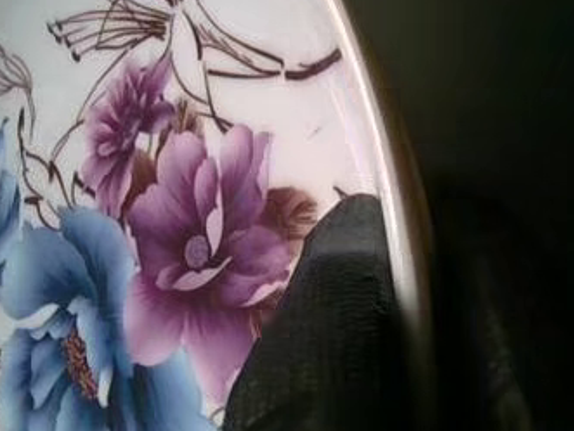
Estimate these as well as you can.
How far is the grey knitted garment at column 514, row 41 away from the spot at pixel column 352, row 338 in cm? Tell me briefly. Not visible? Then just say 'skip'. skip
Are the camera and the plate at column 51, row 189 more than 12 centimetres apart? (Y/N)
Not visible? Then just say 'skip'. Y
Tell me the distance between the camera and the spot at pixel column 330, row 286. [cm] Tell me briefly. Maybe 7.3 centimetres.
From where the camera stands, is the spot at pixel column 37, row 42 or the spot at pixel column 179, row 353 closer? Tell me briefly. The spot at pixel column 179, row 353 is nearer.
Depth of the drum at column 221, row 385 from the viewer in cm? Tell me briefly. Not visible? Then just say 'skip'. skip
